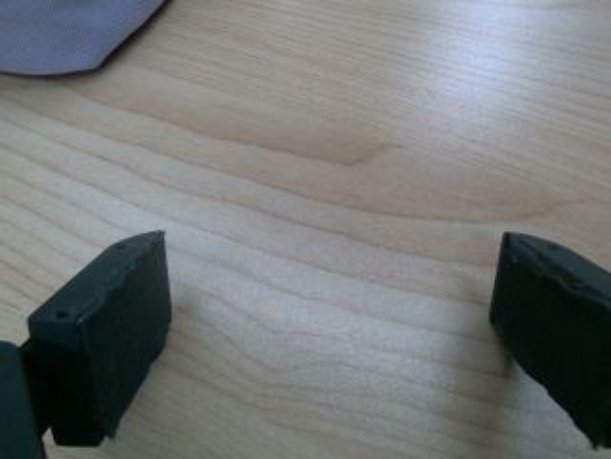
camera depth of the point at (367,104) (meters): 0.137
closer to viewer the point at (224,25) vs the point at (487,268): point at (487,268)
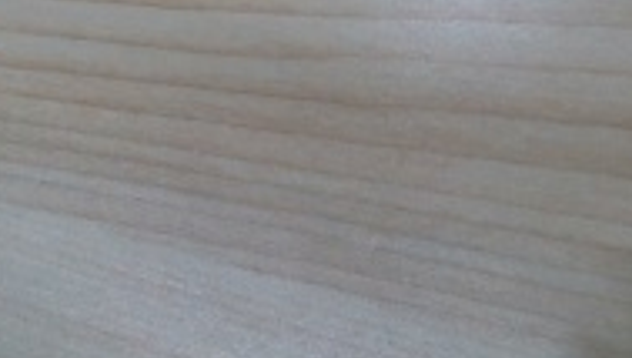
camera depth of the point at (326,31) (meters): 0.130
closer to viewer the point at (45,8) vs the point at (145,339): point at (145,339)
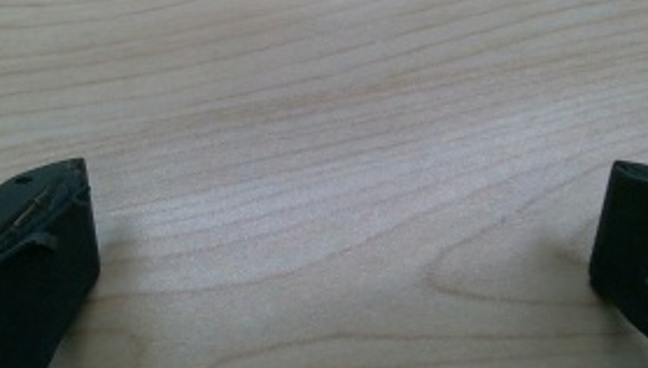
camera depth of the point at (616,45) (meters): 0.120
